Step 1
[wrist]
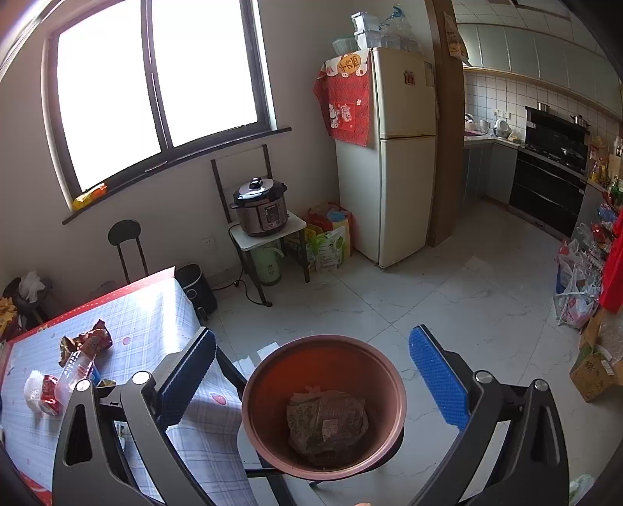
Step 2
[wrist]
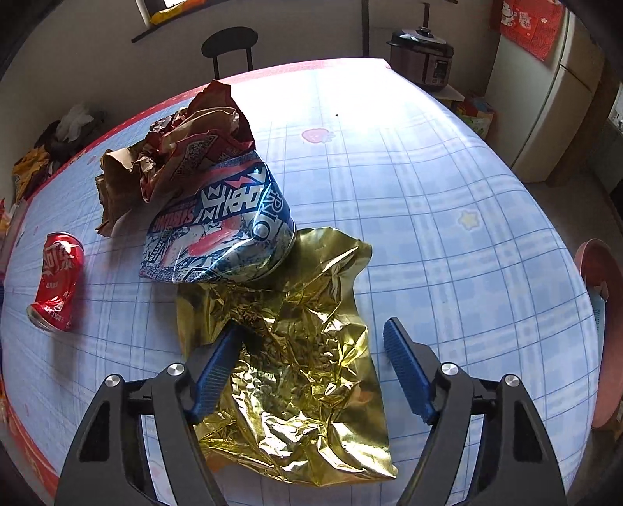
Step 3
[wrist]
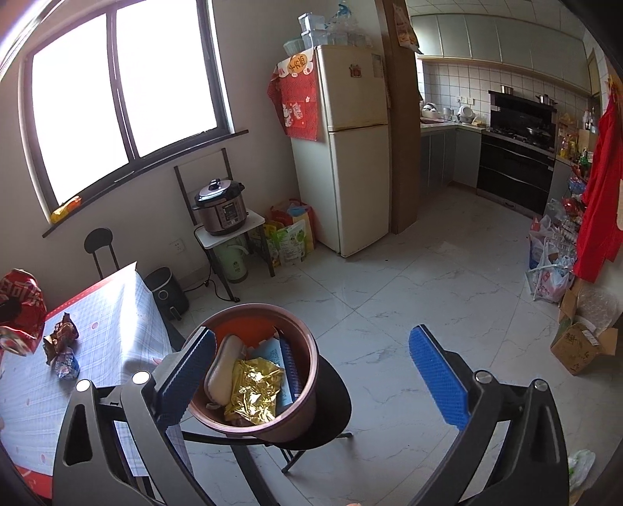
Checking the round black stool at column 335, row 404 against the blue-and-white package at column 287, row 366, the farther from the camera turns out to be the round black stool.
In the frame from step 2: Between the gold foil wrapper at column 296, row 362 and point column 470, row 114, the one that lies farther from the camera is point column 470, row 114.
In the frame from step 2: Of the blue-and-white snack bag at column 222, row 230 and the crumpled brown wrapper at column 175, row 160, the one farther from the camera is the crumpled brown wrapper.
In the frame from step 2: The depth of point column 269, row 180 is 0.123 m.
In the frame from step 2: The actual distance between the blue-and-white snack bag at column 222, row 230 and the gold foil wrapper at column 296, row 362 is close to 0.076 m.
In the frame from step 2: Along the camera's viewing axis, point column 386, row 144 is 0.185 m out.
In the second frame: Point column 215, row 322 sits 0.119 m from the camera.
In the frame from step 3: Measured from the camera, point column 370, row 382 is 0.962 m away.
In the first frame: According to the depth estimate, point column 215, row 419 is 0.293 m from the camera.
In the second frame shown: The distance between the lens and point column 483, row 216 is 0.131 m.
